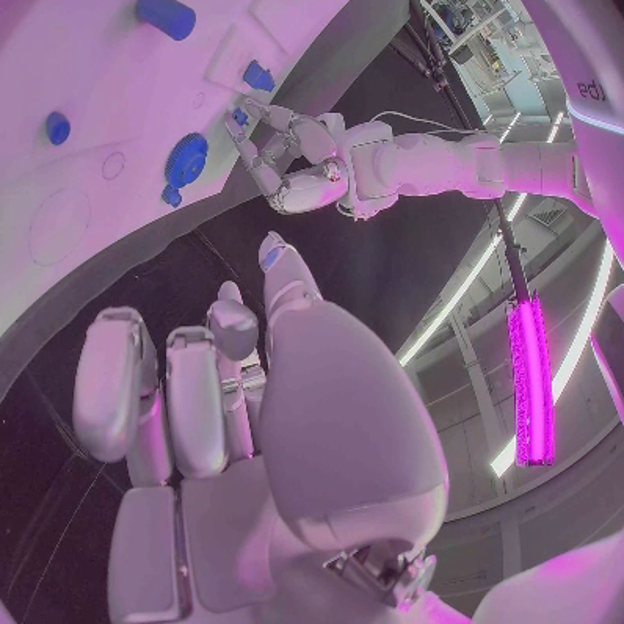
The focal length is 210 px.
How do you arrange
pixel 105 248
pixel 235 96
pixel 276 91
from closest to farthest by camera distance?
pixel 105 248
pixel 235 96
pixel 276 91

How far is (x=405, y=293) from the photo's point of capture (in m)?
1.115

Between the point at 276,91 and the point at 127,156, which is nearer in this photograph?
the point at 127,156

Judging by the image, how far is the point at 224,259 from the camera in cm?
100.5

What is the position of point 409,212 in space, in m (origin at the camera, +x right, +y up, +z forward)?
(0.484, 0.391, 0.946)

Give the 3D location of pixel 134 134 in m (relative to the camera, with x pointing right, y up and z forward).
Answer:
(-0.145, 0.125, 0.115)

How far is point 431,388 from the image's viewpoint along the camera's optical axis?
2.491m

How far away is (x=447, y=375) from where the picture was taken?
238.8 cm

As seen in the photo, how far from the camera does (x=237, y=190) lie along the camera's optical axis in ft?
1.523

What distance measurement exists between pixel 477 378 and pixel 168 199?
8.315 ft

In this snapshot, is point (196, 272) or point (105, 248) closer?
point (105, 248)

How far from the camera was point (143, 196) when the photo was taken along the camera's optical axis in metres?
0.179

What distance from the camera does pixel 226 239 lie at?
38.35 inches

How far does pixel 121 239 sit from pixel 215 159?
169 millimetres

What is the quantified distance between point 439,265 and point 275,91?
1.101 meters

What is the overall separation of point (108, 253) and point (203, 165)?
14.6 cm

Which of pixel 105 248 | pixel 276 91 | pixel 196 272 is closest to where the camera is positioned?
pixel 105 248

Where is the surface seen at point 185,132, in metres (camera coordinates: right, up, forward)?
(-0.133, 0.162, 0.176)

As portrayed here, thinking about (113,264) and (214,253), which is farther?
(214,253)

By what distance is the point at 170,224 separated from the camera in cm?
28.4

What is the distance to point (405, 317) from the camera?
1170 mm

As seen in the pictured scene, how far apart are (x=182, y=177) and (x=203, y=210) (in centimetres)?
18.2

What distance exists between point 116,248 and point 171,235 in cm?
13.5
